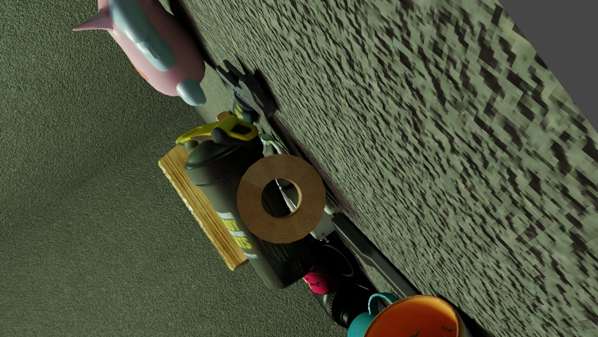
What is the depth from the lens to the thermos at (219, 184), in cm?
52.9
